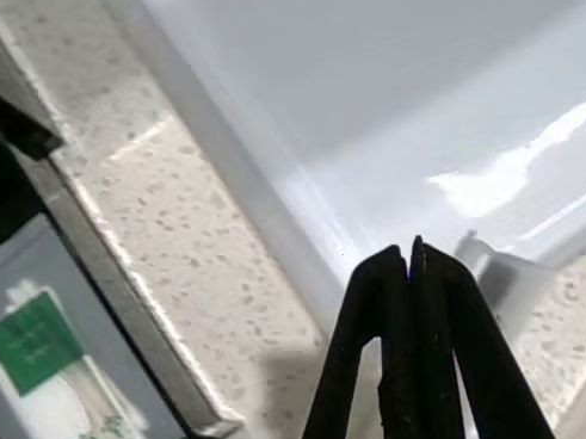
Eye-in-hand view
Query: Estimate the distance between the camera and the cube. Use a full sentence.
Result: This photo doesn't show any cube.
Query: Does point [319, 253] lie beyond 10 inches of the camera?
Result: yep
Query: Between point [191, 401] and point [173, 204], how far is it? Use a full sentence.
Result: Measured in 3D, the distance from point [173, 204] to point [191, 401] is 3.4 inches.
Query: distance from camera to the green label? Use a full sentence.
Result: The green label appears at a camera distance of 11.3 inches.
